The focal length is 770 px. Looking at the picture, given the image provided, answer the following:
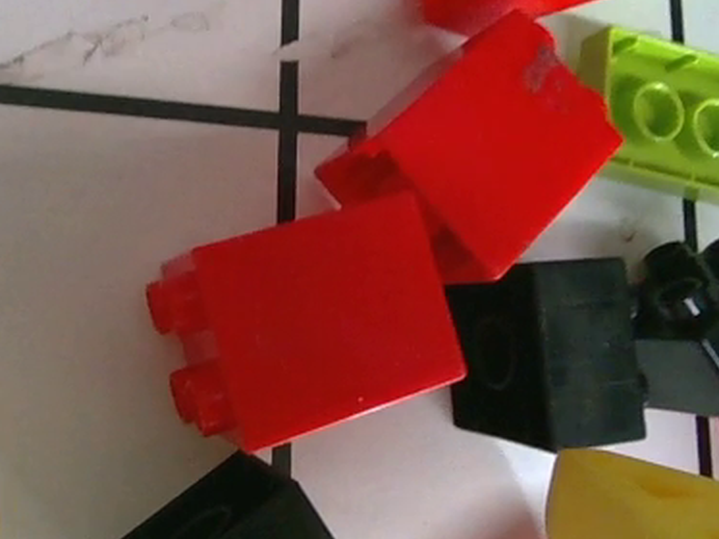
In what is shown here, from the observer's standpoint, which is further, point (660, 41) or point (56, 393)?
point (660, 41)

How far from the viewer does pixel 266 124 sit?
150 millimetres

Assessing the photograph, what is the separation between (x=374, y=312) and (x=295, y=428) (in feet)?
0.07

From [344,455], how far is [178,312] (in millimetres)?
50

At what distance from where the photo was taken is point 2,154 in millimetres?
129

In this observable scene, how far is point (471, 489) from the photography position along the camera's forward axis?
6.35 inches

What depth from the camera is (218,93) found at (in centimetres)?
14.6

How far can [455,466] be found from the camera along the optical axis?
16.0cm

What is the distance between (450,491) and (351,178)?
66 millimetres

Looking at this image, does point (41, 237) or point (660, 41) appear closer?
point (41, 237)

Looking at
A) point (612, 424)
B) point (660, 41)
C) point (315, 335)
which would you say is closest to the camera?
point (315, 335)

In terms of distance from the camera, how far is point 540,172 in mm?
136

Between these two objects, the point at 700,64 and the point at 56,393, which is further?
the point at 700,64

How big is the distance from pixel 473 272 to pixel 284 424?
0.138ft

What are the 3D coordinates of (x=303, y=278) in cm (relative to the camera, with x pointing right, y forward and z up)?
(-0.9, 11.7, -0.1)

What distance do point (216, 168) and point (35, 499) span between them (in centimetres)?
6.8

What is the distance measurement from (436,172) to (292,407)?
45 millimetres

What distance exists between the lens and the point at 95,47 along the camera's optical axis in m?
0.14

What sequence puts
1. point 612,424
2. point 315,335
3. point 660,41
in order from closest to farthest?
point 315,335 → point 612,424 → point 660,41

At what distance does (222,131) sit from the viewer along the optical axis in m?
0.15

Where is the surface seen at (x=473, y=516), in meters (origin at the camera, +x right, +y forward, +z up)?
(0.022, 0.161, -0.049)

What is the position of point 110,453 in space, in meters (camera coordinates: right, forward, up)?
(-0.044, 0.134, -0.033)

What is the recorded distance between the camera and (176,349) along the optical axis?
0.458 ft
